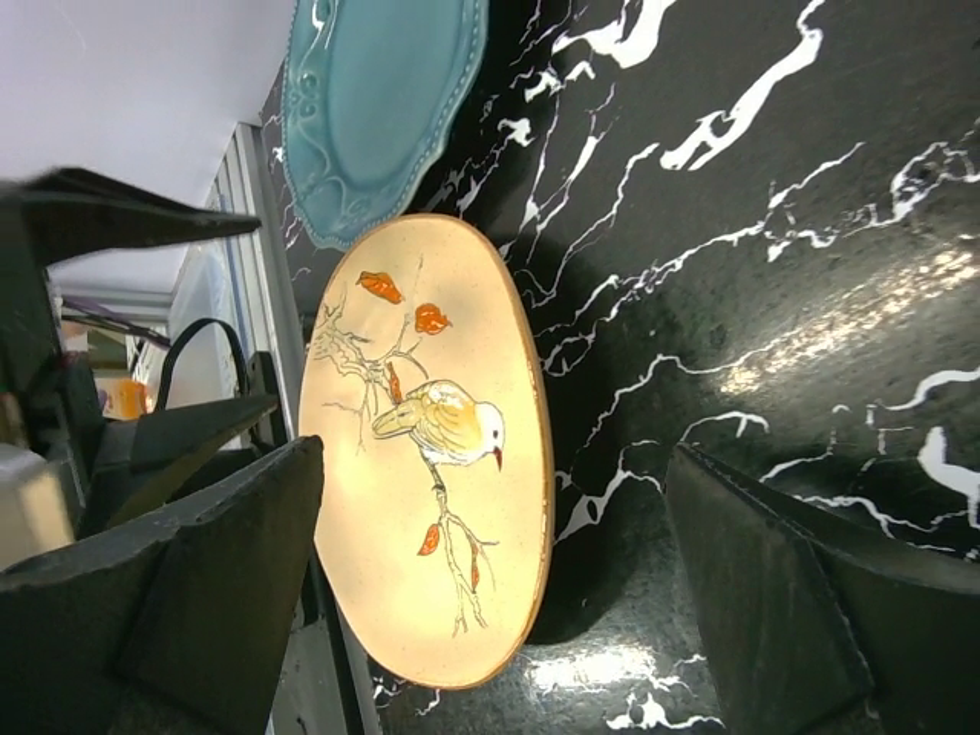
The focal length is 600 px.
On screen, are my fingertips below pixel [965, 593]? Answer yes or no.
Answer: No.
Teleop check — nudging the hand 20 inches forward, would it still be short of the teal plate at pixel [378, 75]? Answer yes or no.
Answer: No.
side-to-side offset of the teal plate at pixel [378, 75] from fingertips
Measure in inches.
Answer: 2.3 inches to the left.
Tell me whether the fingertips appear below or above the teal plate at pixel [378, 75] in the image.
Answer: Below.
